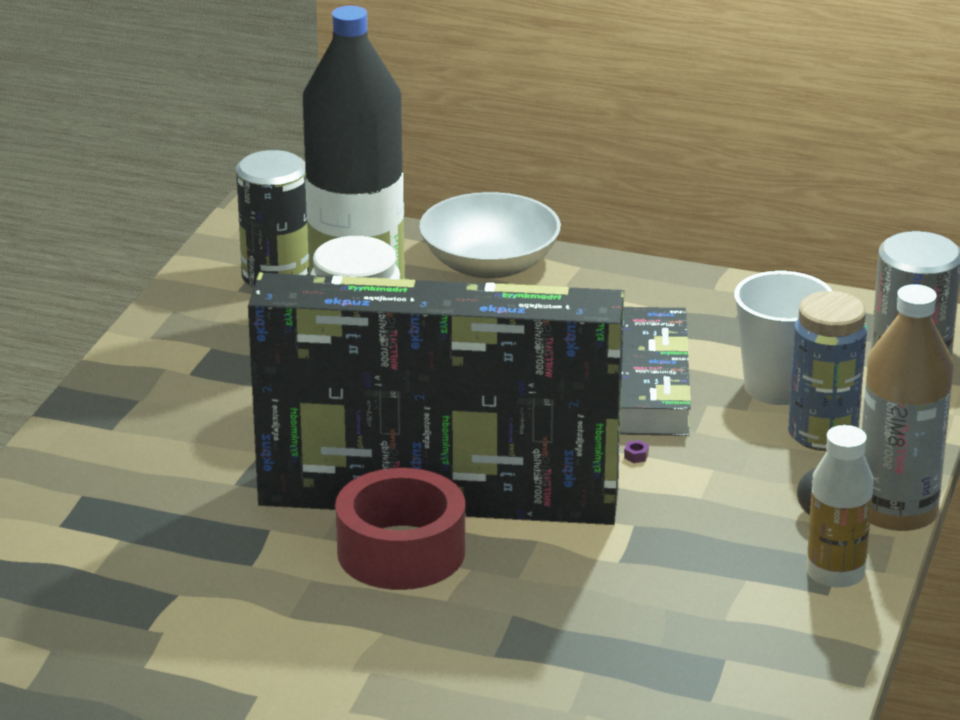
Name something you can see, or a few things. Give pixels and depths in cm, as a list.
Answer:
- box (439,391): 220.9 cm
- nut (636,451): 233.8 cm

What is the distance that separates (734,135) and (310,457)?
0.806 meters

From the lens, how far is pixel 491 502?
2260mm

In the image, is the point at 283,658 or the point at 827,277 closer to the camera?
the point at 283,658

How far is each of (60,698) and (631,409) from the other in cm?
58.3

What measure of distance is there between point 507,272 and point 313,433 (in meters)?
0.408

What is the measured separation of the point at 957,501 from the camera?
3.010 m

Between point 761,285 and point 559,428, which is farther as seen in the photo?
point 761,285

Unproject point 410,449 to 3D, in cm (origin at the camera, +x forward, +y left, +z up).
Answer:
(224.1, 5.7, -7.3)

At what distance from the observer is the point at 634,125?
2.906 meters

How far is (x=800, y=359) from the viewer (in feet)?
7.611

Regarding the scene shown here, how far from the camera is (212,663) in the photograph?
210.1cm

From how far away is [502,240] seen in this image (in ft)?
8.767

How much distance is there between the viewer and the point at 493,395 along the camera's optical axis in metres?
2.206

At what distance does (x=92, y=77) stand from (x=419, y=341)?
2.909 metres

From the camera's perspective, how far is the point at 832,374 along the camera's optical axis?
90.94 inches

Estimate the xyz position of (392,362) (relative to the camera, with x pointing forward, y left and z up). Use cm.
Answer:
(219.9, 7.0, -0.2)
